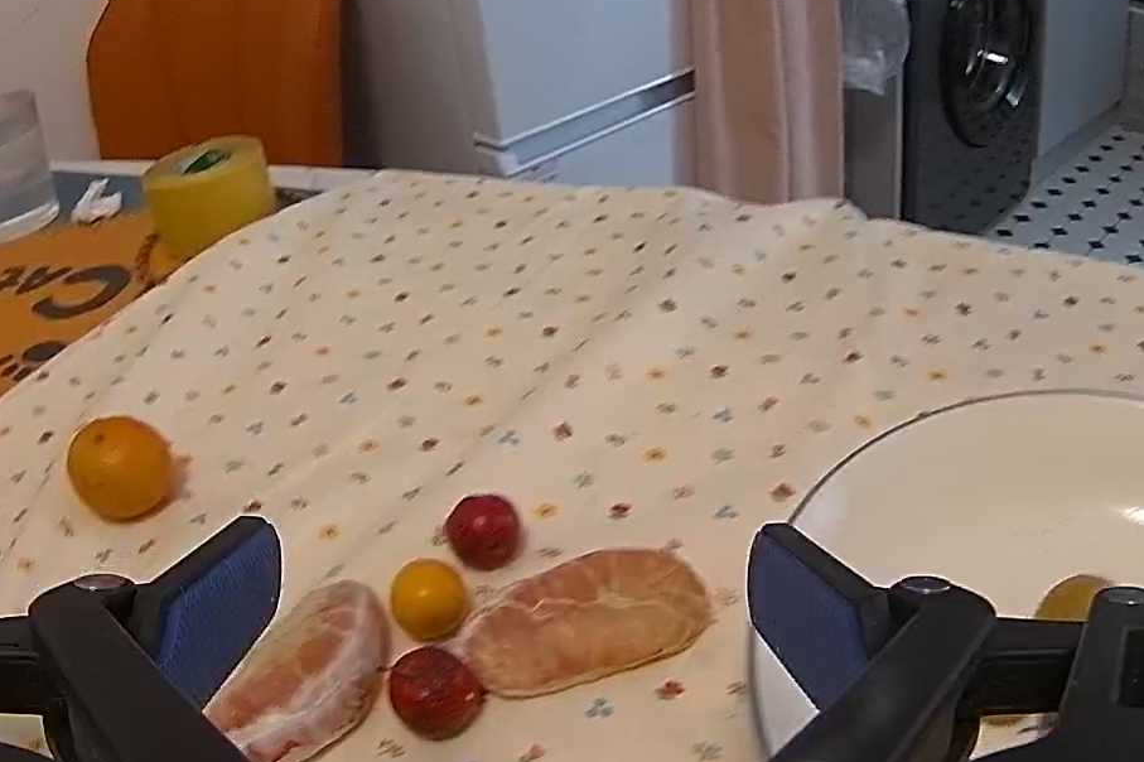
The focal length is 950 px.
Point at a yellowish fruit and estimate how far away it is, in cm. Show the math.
Pixel: (430, 601)
Endpoints: (401, 627), (455, 572)
Size in the image = √((455 - 401)² + (627 - 572)²) = 77 px
True size ≈ 2.4 cm
Depth = focal length · true size / size in the image = 950 · 2.4 / 77 = 29.6 cm
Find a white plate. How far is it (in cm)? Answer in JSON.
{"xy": [1004, 498], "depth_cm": 26.5}
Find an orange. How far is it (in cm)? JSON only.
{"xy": [121, 464], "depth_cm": 33.7}
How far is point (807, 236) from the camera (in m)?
0.476
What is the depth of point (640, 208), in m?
0.527
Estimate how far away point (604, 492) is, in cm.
33.2
